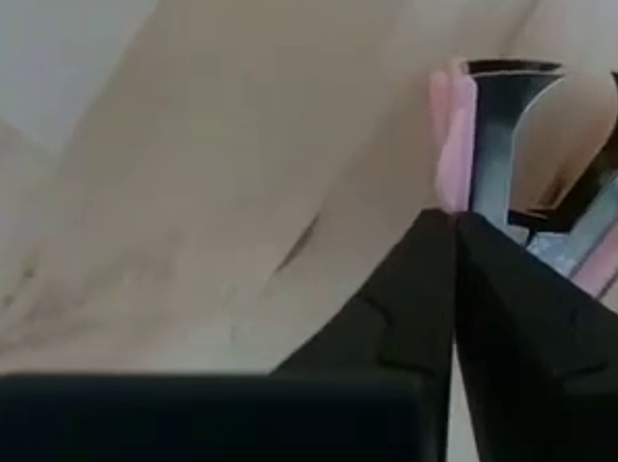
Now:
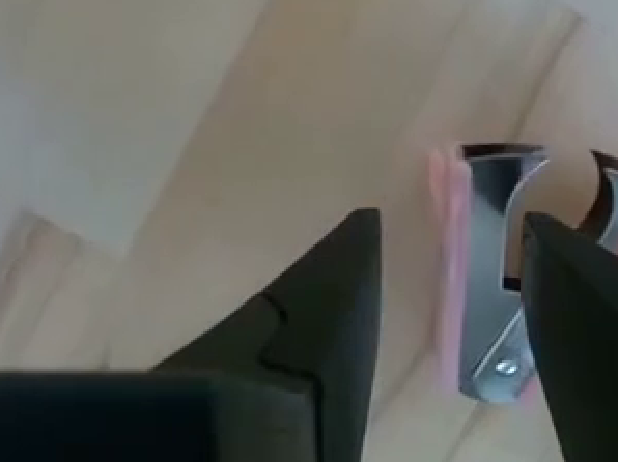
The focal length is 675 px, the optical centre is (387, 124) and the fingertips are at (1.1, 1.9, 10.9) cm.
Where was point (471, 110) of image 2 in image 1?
[459, 24]
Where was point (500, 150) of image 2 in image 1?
[512, 66]
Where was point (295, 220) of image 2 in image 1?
[265, 126]
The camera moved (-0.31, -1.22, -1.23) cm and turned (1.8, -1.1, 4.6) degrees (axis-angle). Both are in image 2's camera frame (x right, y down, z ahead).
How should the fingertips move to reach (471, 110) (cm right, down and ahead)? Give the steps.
Same point in image 1: (459, 24)
Lens distortion: small
Corrected for the turn = (459, 24) rotated by (-1.8, 1.1, -4.6) degrees = (464, 39)
Shift in y = 39 − 110 = -71 px
Pixels from centre = 39 − 124 = -85 px
Depth = (focal length × move down − pixels from centre × move ahead) / shift = (675 × (-1.22) − (-85) × (-1.23)) / (-71) = (-823.5 − 104.55) / (-71) = -928.05 / (-71) = 13.1 cm
Right of the camera = (x − centre x) × depth / focal length = (471 − 387) × 13.1 / 675 = 1.6 cm
Down from the camera = (y − centre y) × depth / focal length = (110 − 124) × 13.1 / 675 = -0.3 cm
From the fingertips = (right, down, depth) − fingertips = (1.6, -0.3, 13.1) − (1.1, 1.9, 10.9) = (0.5, -2.2, 2.2) cm
If I closed now, would that point be between the fingertips? no
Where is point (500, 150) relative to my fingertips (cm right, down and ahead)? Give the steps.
Same point in image 1: (512, 66)
Lens distortion: small
Corrected for the turn = (512, 66) rotated by (-1.8, 1.1, -4.6) degrees = (521, 77)
Shift in y = 77 − 150 = -73 px
Pixels from centre = 77 − 124 = -47 px
Depth = (focal length × move down − pixels from centre × move ahead) / shift = (675 × (-1.22) − (-47) × (-1.23)) / (-73) = (-823.5 − 57.81) / (-73) = -881.31 / (-73) = 12.1 cm
Right of the camera = (x − centre x) × depth / focal length = (500 − 387) × 12.1 / 675 = 2.0 cm
Down from the camera = (y − centre y) × depth / focal length = (150 − 124) × 12.1 / 675 = 0.5 cm
From the fingertips = (right, down, depth) − fingertips = (2.0, 0.5, 12.1) − (1.1, 1.9, 10.9) = (0.9, -1.4, 1.2) cm
If I closed now, would that point be between the fingertips? no
